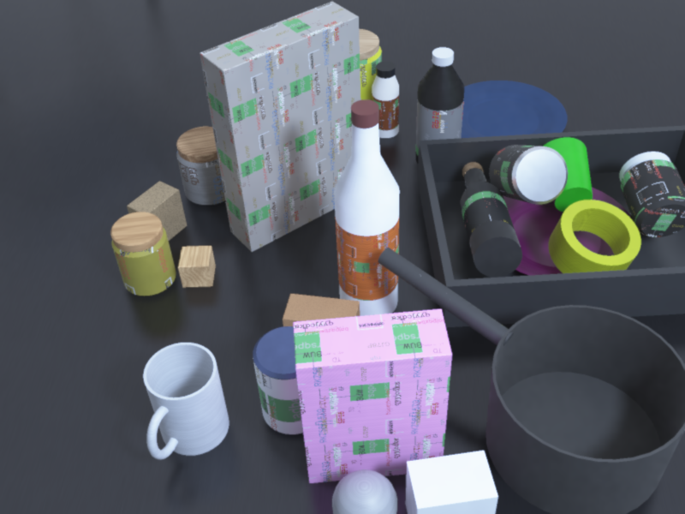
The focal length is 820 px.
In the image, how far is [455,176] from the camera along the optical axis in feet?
4.10

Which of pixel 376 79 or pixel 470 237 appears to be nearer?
pixel 470 237

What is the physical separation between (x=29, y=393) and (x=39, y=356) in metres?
0.06

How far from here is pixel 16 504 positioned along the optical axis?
2.923ft

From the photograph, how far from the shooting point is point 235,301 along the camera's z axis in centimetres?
109.7

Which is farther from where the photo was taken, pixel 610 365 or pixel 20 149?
pixel 20 149

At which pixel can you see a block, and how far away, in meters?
(450,485), 0.797 meters

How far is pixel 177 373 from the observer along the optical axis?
0.94 meters

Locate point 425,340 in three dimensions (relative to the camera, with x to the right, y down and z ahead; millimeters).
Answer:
(79, 79, 776)

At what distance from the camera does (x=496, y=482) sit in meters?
0.89

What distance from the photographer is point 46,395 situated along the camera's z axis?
995 mm

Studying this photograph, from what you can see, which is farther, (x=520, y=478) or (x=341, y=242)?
(x=341, y=242)

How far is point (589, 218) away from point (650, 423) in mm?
286

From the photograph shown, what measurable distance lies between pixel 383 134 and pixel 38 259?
565 mm

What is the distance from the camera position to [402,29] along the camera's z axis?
160.4 centimetres

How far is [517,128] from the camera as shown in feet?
4.42

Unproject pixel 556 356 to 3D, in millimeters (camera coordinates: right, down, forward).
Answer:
(252, 117, 969)

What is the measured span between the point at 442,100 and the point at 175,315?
0.48m

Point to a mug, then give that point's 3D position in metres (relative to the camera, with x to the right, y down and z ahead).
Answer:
(190, 414), at (-0.161, 0.167, 0.876)

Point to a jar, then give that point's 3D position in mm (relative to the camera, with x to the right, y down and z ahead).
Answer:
(653, 194), at (404, -80, 1069)
